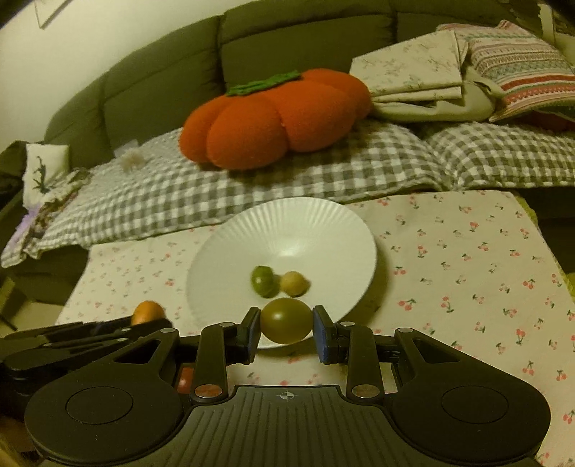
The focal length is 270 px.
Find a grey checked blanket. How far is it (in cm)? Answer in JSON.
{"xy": [380, 159], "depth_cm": 37.9}
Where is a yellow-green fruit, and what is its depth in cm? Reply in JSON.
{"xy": [286, 320], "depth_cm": 12.9}
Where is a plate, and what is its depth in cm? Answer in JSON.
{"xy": [314, 237], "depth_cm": 32.6}
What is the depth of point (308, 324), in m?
0.13
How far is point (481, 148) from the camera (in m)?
0.34
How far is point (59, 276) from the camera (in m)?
0.66
